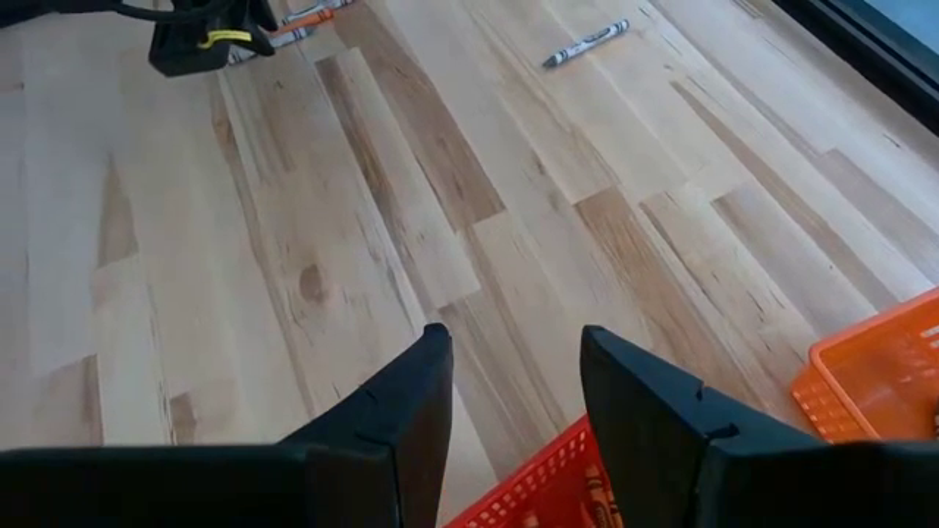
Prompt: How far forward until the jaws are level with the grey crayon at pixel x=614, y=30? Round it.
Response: Around 0.38 m to go.

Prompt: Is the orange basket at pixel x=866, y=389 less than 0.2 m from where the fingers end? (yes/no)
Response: No.

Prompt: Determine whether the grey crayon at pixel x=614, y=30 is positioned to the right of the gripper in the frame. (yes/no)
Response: Yes.

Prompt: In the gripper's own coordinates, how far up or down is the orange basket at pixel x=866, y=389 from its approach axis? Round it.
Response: Move the gripper 0.11 m down.

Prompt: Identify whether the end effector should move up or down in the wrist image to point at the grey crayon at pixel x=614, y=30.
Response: The gripper should go up.

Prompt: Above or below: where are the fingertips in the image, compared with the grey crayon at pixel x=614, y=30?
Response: The fingertips appear below the grey crayon at pixel x=614, y=30 in the image.

